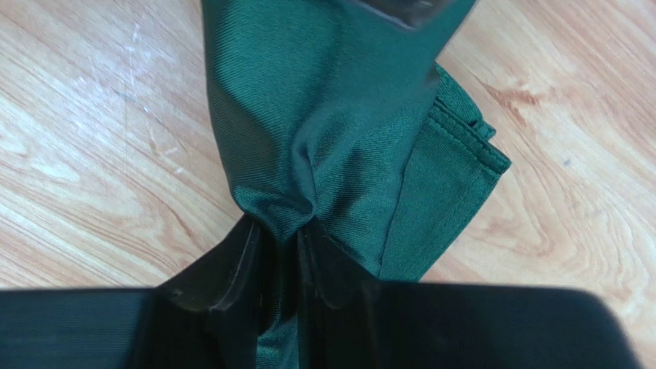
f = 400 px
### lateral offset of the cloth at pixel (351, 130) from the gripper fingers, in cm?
right 2.6 cm

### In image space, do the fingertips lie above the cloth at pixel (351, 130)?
no

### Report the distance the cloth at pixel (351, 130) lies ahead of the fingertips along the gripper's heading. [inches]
0.7 in

